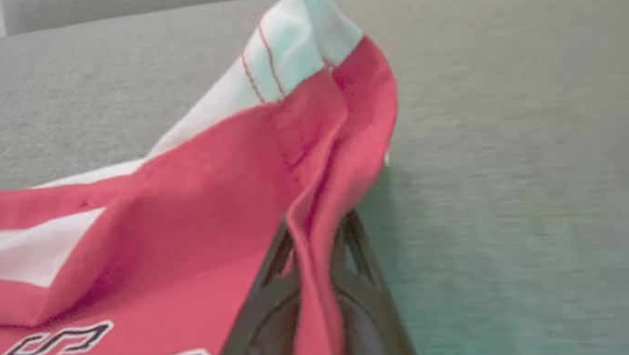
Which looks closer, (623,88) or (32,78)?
(623,88)

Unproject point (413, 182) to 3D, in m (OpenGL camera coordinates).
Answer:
(0.036, -0.002, -0.163)

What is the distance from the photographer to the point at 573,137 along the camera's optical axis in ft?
0.56

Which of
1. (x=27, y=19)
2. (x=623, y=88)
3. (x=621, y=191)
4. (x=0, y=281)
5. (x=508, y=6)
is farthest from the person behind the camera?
(x=27, y=19)

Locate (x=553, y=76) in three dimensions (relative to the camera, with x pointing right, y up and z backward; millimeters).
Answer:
(101, 43, -192)

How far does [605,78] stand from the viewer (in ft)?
0.62

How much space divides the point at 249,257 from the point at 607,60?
0.18m

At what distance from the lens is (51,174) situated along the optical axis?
0.19m

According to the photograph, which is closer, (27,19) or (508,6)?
(508,6)

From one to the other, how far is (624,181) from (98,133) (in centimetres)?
20.8

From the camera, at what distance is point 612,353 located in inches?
4.82

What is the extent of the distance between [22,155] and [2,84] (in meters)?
0.07

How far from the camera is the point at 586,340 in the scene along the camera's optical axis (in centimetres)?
12.5

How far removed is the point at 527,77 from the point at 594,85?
0.087 ft

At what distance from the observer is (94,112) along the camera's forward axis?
0.21 metres

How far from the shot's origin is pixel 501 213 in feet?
0.50

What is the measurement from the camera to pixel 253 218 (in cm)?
11.6

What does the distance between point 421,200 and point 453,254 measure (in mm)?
23

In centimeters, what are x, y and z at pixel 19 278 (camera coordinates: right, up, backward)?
(-8.3, -2.8, -12.5)

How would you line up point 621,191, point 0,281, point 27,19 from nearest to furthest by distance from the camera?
point 0,281 < point 621,191 < point 27,19

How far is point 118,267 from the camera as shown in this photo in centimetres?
11.9

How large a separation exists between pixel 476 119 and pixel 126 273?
13.8cm
